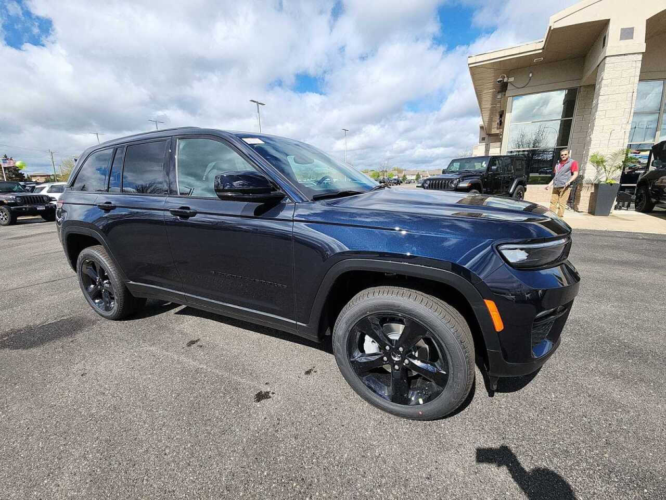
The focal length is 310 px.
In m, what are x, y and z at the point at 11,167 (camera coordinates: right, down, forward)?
(-55.22, -14.06, 53.22)

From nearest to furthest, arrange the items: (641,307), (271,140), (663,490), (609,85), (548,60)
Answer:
(663,490), (271,140), (641,307), (609,85), (548,60)

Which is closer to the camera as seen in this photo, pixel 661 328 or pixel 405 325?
pixel 405 325

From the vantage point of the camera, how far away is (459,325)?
5.38 ft

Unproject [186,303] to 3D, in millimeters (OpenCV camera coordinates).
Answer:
(-1224, 444, 2582)

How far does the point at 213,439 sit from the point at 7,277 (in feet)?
17.8

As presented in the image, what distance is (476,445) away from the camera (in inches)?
64.6

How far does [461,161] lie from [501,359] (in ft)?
35.4

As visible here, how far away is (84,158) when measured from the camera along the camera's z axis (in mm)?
3238

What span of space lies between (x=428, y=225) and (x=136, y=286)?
262 cm

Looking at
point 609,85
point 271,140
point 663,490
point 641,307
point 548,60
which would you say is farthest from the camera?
point 548,60

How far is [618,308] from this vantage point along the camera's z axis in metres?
3.19

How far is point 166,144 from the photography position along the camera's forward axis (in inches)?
99.7

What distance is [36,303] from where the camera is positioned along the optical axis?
3674 mm

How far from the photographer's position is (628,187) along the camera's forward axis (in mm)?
11812

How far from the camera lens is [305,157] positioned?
8.66 ft

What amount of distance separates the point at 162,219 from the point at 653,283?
5584 mm

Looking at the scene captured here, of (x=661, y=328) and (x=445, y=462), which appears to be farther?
(x=661, y=328)

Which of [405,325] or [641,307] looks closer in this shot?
[405,325]

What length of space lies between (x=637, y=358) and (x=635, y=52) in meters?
11.4

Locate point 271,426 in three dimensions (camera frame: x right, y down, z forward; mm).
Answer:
(-356, 1024, 1804)

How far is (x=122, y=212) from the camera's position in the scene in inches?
106

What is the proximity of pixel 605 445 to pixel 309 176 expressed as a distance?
7.67ft
